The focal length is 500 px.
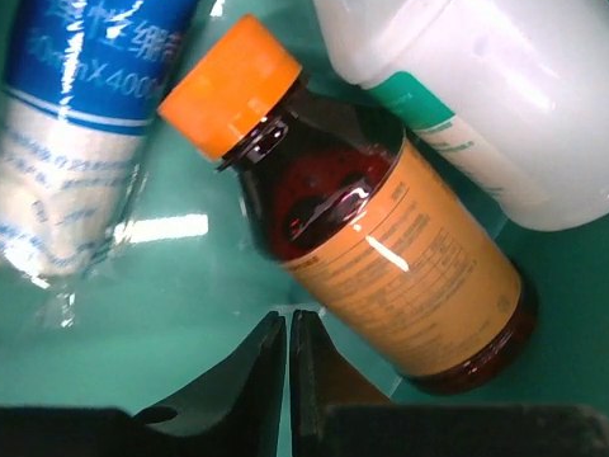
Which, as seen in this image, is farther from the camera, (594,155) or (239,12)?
(239,12)

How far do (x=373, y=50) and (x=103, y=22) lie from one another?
2.05 inches

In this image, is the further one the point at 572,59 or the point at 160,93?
the point at 160,93

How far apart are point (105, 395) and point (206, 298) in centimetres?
5.4

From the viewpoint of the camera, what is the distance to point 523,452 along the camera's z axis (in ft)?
0.100

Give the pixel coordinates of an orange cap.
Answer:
(232, 86)

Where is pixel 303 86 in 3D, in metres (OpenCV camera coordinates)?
(0.000, -0.029, 0.104)

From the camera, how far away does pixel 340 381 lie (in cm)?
8.8

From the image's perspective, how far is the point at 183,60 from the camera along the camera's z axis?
5.05 inches

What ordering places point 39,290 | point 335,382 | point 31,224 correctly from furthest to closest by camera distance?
point 39,290
point 31,224
point 335,382

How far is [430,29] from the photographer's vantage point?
0.092m

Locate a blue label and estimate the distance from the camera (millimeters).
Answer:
[69,114], 103 millimeters

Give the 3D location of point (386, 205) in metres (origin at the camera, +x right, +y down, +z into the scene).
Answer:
(0.017, -0.005, 0.101)

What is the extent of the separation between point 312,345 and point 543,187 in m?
0.060

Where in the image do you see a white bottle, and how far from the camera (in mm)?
(511, 69), 92 mm

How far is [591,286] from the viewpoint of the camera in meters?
0.117

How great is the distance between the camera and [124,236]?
0.482 feet

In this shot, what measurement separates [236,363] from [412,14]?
74 mm

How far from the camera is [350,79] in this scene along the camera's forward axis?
102 mm

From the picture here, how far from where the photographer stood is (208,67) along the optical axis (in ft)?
0.308
